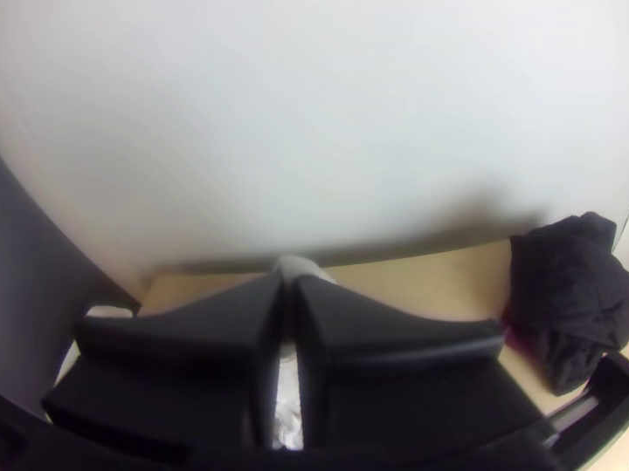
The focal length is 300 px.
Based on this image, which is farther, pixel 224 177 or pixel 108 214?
pixel 108 214

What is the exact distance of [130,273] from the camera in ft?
4.261

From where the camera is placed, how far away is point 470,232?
67.7 cm

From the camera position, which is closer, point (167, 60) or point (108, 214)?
point (167, 60)

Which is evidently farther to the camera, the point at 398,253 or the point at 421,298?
the point at 398,253

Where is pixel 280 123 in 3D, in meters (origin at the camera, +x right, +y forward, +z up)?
(-0.062, 0.537, 0.212)

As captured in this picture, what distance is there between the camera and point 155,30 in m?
0.398

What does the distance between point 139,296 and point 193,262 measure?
0.861 m

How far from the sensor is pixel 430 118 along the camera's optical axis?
1.566 feet

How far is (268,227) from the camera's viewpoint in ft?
2.579

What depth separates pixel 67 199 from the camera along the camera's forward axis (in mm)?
932

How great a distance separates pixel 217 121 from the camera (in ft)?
1.813

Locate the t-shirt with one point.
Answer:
(300,265)

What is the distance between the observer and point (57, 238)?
1.261m

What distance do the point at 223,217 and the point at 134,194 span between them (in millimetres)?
309

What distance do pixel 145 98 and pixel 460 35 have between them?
24.73 inches

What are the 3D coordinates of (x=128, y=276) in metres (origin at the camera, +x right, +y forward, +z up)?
(-0.955, 1.342, -0.239)

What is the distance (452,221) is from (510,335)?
1.110 feet
